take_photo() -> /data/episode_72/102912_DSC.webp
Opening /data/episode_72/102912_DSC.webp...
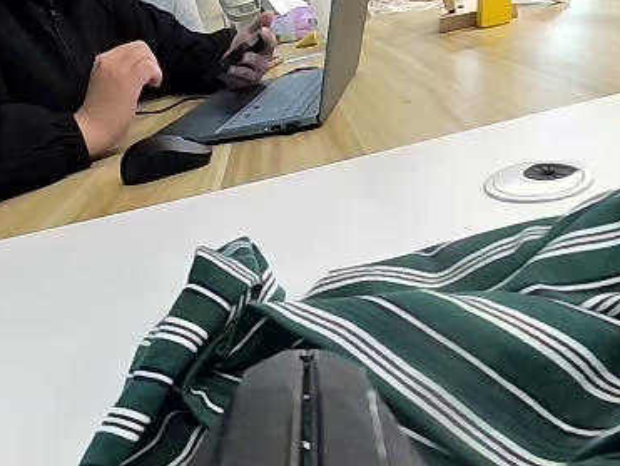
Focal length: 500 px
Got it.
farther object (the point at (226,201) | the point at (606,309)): point at (226,201)
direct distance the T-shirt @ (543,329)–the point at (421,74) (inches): 21.2
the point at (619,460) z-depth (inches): 4.6
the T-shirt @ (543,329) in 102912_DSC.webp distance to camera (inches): 5.9
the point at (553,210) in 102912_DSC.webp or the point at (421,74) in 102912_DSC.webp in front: point at (553,210) in 102912_DSC.webp
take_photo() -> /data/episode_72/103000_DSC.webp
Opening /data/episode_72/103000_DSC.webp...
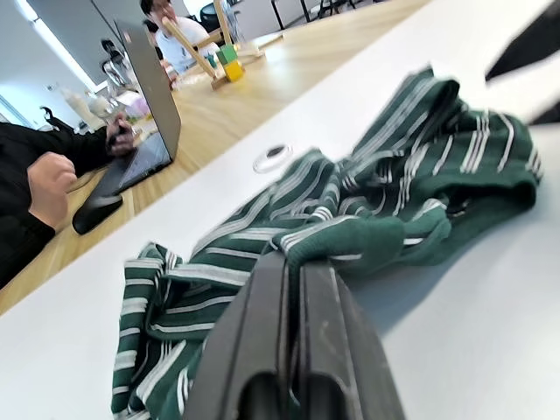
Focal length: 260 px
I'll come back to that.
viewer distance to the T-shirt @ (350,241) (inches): 3.4
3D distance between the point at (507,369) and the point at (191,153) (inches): 19.8
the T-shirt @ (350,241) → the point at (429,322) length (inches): 3.4
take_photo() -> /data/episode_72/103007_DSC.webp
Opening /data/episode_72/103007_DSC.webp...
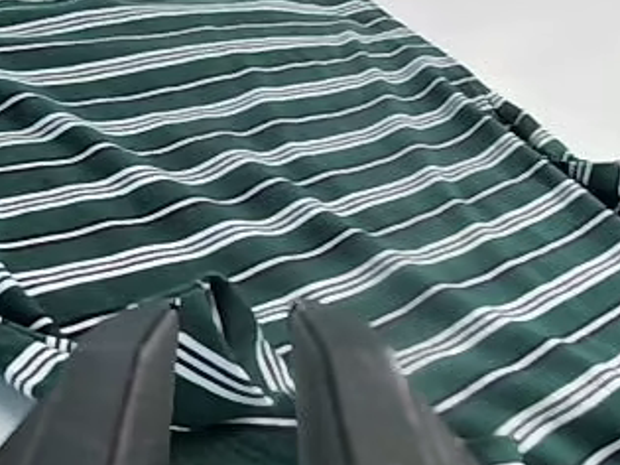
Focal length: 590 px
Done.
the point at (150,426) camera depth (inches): 2.7
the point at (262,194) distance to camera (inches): 9.3
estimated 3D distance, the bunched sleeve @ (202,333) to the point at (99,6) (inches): 8.2
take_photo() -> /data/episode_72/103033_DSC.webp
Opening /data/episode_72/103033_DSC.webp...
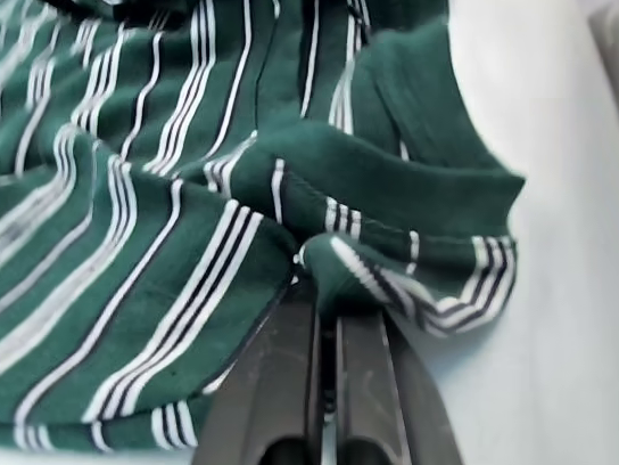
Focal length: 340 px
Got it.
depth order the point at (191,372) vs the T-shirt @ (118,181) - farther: T-shirt @ (118,181)
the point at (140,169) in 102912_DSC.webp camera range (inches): 20.4
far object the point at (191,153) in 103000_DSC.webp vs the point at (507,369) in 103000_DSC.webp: point at (191,153) in 103000_DSC.webp
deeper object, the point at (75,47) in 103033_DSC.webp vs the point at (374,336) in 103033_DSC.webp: point at (75,47) in 103033_DSC.webp
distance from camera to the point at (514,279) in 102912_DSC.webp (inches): 7.6
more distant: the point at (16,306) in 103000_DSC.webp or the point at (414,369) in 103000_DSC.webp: point at (16,306) in 103000_DSC.webp
